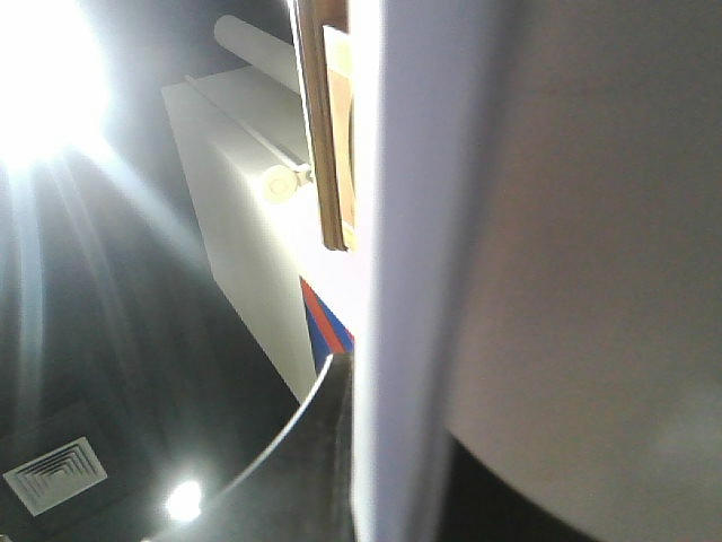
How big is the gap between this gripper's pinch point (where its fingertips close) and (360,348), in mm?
11

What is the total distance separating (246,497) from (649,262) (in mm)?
155

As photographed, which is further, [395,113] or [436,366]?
[436,366]

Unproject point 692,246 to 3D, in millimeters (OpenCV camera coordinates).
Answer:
(107, -2, 184)

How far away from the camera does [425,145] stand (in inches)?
2.32

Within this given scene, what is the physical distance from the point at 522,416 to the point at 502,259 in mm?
55

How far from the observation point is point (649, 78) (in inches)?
6.49

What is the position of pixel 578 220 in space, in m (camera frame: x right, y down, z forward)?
(0.069, -0.011, 0.180)

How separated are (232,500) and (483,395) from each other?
0.144m

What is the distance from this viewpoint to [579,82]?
0.167 m

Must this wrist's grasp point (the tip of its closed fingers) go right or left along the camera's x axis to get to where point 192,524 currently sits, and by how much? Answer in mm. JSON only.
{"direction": "left", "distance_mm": 18}

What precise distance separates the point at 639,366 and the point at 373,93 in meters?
0.163

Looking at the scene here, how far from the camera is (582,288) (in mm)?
181

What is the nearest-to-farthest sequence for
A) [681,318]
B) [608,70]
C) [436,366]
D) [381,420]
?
[381,420]
[436,366]
[608,70]
[681,318]

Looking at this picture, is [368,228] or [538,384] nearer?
[368,228]

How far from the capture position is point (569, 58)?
0.165m

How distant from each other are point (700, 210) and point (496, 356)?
0.265ft

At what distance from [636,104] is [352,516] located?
0.513 ft

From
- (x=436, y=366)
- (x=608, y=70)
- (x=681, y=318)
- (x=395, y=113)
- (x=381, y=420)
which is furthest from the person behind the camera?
(x=681, y=318)

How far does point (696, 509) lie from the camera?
216 mm

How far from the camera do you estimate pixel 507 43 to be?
145 mm

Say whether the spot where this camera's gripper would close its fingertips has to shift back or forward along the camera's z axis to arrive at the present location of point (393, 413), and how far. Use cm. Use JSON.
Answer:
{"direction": "back", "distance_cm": 2.9}

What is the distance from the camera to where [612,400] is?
0.189 meters

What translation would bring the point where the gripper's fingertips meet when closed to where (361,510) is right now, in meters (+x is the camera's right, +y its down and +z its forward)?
(0.000, 0.010, -0.033)

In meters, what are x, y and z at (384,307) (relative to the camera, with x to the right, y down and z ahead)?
(0.002, 0.006, 0.064)

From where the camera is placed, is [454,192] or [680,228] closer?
[454,192]

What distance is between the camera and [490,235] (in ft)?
0.634
